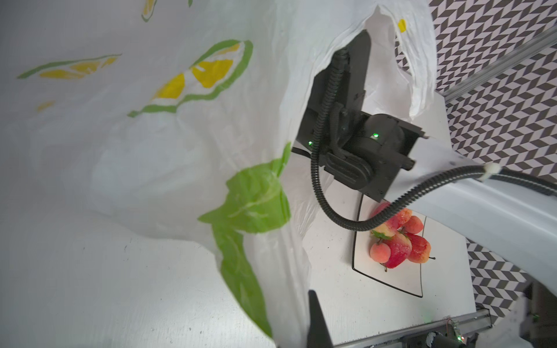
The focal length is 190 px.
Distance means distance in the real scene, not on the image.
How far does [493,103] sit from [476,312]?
0.637m

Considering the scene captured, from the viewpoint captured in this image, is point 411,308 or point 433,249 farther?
point 433,249

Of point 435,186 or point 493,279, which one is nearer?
point 435,186

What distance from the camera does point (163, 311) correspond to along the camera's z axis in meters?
0.249

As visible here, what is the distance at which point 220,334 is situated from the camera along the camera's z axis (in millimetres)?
272

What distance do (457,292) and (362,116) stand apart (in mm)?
637

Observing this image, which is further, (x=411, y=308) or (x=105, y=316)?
(x=411, y=308)

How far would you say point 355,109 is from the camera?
0.202 m

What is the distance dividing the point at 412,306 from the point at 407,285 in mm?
46

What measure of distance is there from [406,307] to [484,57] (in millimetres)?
760

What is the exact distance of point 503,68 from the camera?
0.629 meters

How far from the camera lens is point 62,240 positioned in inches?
8.69

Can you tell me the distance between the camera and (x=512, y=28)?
0.538 m

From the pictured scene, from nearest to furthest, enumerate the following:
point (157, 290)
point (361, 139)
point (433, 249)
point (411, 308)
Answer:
point (361, 139), point (157, 290), point (411, 308), point (433, 249)

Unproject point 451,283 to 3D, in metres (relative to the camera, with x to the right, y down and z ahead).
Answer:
(0.454, 0.262, 0.551)

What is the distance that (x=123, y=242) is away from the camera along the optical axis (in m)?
0.244

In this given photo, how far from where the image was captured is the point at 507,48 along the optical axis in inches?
23.28

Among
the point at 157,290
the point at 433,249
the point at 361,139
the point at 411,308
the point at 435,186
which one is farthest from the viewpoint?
the point at 433,249

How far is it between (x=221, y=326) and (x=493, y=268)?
2.678ft

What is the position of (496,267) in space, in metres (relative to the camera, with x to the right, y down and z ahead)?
(0.645, 0.240, 0.607)

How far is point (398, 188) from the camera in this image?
7.49 inches

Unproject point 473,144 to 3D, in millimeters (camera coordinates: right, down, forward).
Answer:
(653, -138, 698)

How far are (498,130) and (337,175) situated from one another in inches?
30.60
